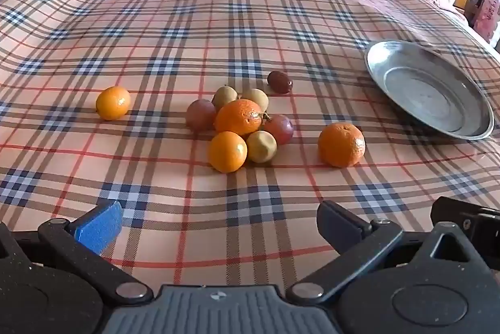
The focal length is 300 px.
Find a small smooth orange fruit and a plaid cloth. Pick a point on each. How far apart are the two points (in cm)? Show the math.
Small smooth orange fruit: pixel (113, 101), depth ≈ 27.6 cm
Plaid cloth: pixel (12, 143), depth ≈ 25.3 cm
Difference across the image ≈ 11.8 cm
Depth difference = 27.6 - 25.3 = 2.3 cm
Total distance = sqrt(difference across the image^2 + depth difference^2) = sqrt(11.8^2 + 2.3^2) = 12.0 cm
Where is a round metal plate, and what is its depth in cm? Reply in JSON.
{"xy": [430, 88], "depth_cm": 36.1}
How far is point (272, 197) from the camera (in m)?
0.217
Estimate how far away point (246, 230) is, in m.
0.194
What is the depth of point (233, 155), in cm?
23.6
